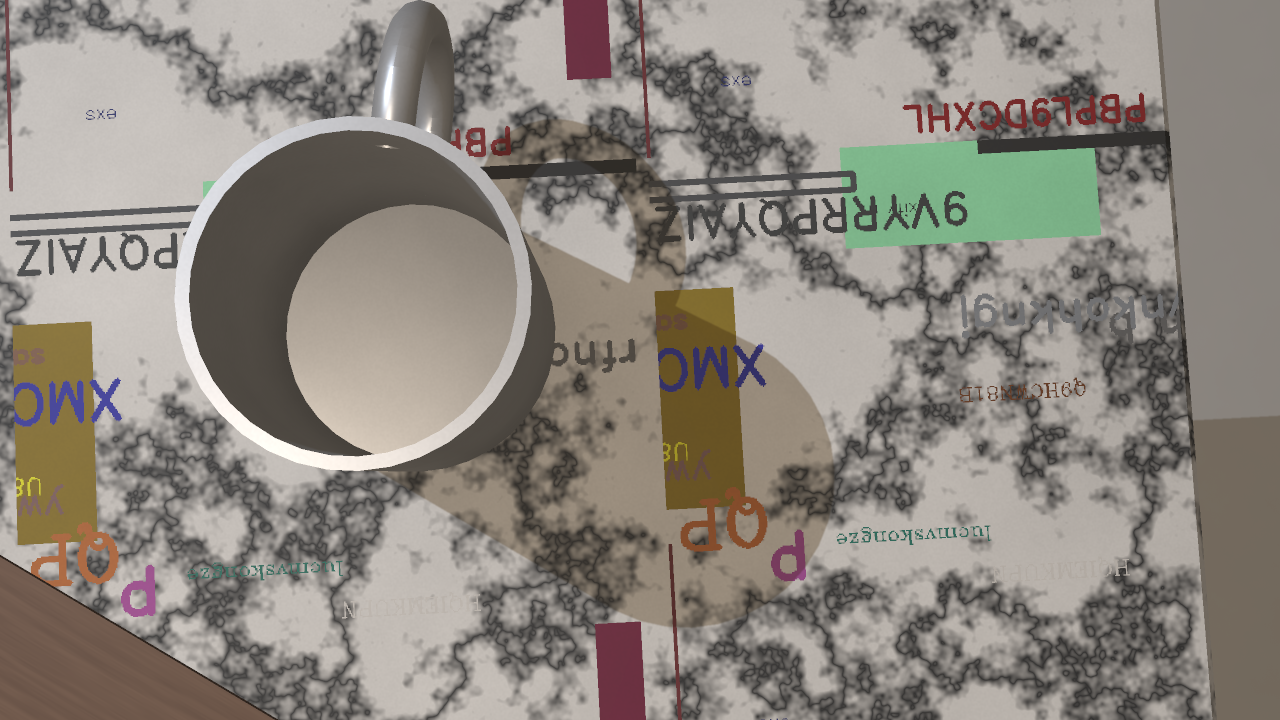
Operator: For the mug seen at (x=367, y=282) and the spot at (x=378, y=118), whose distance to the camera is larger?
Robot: The mug seen at (x=367, y=282), I'd say.
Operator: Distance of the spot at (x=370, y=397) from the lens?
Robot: Looks like 15.9 inches.
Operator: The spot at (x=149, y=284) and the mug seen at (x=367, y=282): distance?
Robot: Looks like 2.3 inches.
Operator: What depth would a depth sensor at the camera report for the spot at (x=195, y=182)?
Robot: Close to 16.2 inches.
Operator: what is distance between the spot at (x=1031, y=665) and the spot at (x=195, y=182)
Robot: I get 10.2 inches.
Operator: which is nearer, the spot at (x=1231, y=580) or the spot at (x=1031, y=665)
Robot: It's the spot at (x=1031, y=665).
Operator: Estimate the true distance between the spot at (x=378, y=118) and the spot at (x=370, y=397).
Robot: It comes to 4.1 inches.
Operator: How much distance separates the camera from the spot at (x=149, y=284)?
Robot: About 16.1 inches from the camera.
